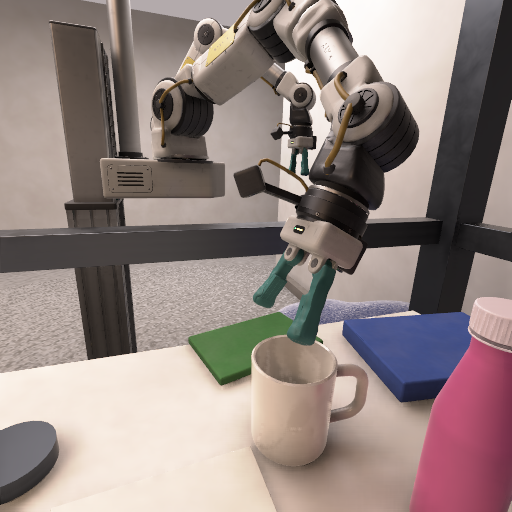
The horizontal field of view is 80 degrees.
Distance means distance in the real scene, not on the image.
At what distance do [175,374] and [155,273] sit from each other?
8.704 ft

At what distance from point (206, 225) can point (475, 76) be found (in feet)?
2.199

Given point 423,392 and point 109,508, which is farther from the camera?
point 423,392

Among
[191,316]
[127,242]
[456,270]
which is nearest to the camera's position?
[127,242]

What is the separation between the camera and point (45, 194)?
3.465 meters

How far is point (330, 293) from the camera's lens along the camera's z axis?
2068 mm

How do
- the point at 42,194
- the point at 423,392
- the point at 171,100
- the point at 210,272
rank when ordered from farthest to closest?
the point at 42,194, the point at 210,272, the point at 171,100, the point at 423,392

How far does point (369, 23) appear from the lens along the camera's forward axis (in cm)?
155.2

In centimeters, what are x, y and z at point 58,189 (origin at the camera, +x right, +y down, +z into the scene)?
(-227.9, -76.7, 349.2)

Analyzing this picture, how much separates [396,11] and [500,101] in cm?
106.1

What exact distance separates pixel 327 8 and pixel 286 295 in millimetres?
2216

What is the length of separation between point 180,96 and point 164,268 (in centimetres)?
261.2

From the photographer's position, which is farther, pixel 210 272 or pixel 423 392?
pixel 210 272

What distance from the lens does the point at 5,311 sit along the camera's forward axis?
2080 millimetres

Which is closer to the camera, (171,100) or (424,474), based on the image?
(424,474)

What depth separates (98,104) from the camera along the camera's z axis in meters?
0.666

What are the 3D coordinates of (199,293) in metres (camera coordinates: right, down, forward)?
(-0.461, 0.306, 2.466)

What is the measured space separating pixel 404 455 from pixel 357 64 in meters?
0.372

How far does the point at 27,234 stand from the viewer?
1.612 ft

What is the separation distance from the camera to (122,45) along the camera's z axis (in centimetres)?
70.7

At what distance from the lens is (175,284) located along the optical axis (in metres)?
2.639

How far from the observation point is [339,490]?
25.0 centimetres

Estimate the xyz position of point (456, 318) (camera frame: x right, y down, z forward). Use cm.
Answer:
(32.6, 10.2, 49.2)
